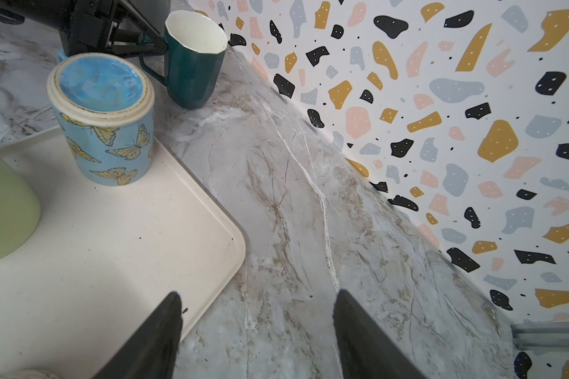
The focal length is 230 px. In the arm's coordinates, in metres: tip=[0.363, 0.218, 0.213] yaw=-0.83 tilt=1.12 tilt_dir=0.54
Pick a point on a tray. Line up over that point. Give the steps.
Tray: at (148, 234)
Spot straight below the gripper: (187, 330)
Error right in the image ≈ -0.060 m
Error up in the image ≈ 0.089 m
Image right, in the arm's axes = (cos(yaw), sin(yaw)) = (cos(-0.83), sin(-0.83)) = (0.675, -0.738)
Image up, in the arm's axes = (-sin(yaw), cos(yaw)) = (0.738, 0.675)
Move = error right × image right + error up × image up = -0.060 × (0.675, -0.738) + 0.089 × (0.738, 0.675) = (0.025, 0.104) m
New position = tip + move = (0.363, 0.218) + (0.025, 0.104) = (0.388, 0.322) m
Length of the move = √(0.025² + 0.104²) = 0.107 m
Lined up to begin with (within 0.02 m)? 0.107 ≥ 0.02, so no
